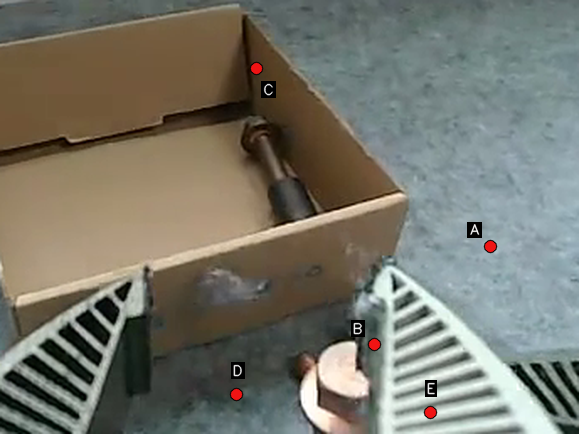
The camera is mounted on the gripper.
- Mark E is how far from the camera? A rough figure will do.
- 4 inches
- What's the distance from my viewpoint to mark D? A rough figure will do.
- 11 inches
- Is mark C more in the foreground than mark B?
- nope
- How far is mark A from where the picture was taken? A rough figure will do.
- 14 inches
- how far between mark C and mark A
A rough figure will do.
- 6 inches
